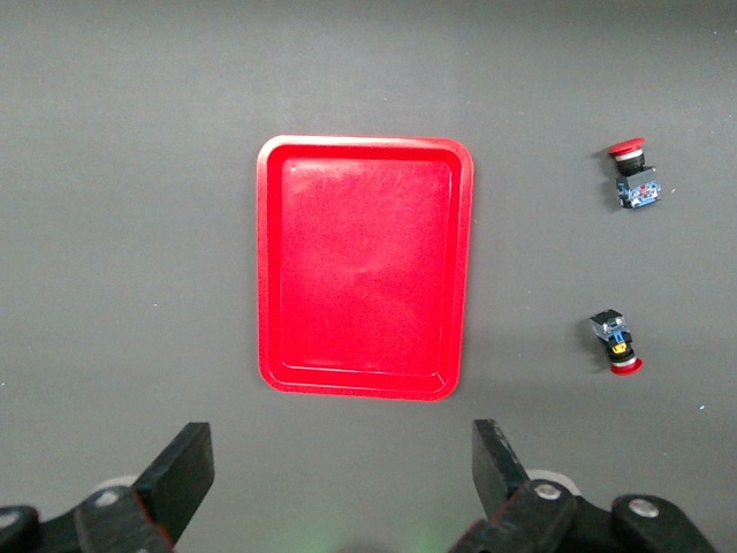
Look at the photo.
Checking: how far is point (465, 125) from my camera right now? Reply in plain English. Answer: Somewhere near 55.0 cm.
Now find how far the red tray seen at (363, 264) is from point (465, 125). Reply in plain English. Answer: It's about 21.7 cm.
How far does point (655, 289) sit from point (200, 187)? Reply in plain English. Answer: Roughly 60.5 cm.
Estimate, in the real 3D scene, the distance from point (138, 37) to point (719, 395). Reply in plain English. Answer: My estimate is 88.3 cm.
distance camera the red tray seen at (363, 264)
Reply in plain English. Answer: The camera is 58.9 cm from the red tray seen at (363, 264).
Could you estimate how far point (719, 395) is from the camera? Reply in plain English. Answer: About 58.3 cm from the camera.
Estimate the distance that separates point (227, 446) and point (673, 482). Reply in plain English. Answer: Roughly 62.7 cm.
